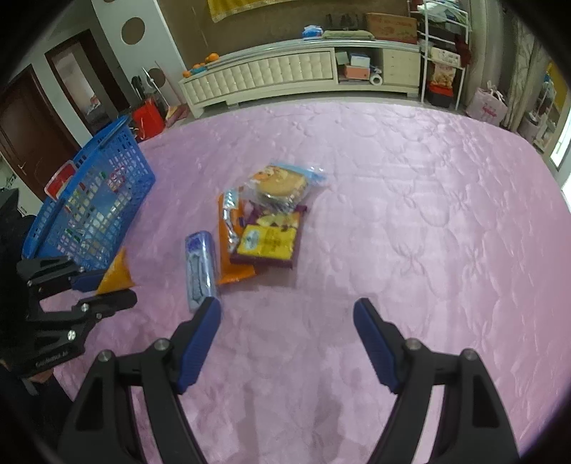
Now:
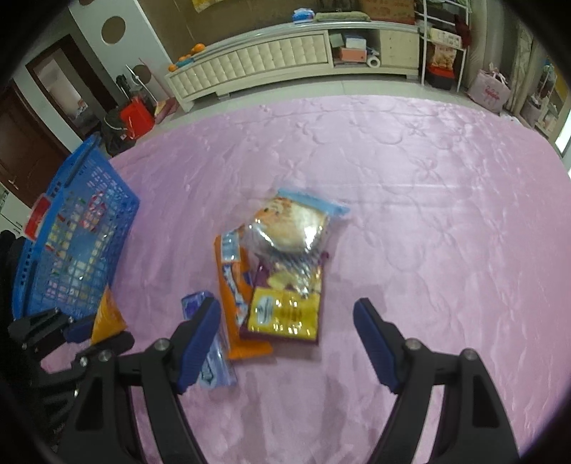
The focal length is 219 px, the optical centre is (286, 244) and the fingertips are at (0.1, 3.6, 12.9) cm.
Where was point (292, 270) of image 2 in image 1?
[277, 213]
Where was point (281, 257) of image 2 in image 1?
[268, 205]
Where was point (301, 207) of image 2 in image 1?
[287, 172]
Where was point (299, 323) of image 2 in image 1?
[278, 248]
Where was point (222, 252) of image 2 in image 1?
[224, 202]
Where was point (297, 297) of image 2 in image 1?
[278, 230]
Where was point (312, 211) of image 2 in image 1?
[295, 175]
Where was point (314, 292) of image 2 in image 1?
[292, 228]
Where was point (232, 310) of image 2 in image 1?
[226, 242]
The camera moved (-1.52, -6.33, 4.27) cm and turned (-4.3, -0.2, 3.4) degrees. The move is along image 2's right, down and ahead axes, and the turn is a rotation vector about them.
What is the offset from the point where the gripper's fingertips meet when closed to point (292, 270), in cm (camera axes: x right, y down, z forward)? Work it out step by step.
Match in image 1: (277, 213)
Lens distortion: small
Without the rotation = (277, 213) rotated by (4.3, 0.2, -3.4) degrees = (275, 197)
Parallax in y = 197 - 270 = -73 px
Pixels from centre = 197 - 244 = -47 px
Depth = (focal length * move down - pixels from centre * move ahead) / parallax = (219 * (-6.33) - (-47) * 4.27) / (-73) = (-1386.27 - (-200.69)) / (-73) = -1185.58 / (-73) = 16.2 cm
Right of the camera = (x - centre x) * depth / focal length = (292 - 286) * 16.2 / 219 = 0.4 cm
Down from the camera = (y - centre y) * depth / focal length = (270 - 244) * 16.2 / 219 = 1.9 cm
Offset = (right, down, depth) - fingertips = (0.4, 1.9, 16.2) - (0.1, 3.6, 12.9) = (0.3, -1.7, 3.3) cm
Would the fingertips close on that exact spot? no
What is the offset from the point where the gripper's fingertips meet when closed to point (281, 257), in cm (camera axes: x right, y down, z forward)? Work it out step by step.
Match in image 1: (268, 205)
Lens distortion: small
Without the rotation = (268, 205) rotated by (4.3, 0.2, -3.4) degrees = (266, 189)
Parallax in y = 189 - 257 = -68 px
Pixels from centre = 189 - 244 = -55 px
Depth = (focal length * move down - pixels from centre * move ahead) / parallax = (219 * (-6.33) - (-55) * 4.27) / (-68) = (-1386.27 - (-234.85)) / (-68) = -1151.42 / (-68) = 16.9 cm
Right of the camera = (x - centre x) * depth / focal length = (281 - 286) * 16.9 / 219 = -0.4 cm
Down from the camera = (y - centre y) * depth / focal length = (257 - 244) * 16.9 / 219 = 1.0 cm
Offset = (right, down, depth) - fingertips = (-0.4, 1.0, 16.9) - (0.1, 3.6, 12.9) = (-0.5, -2.6, 4.0) cm
Would the fingertips close on that exact spot? no
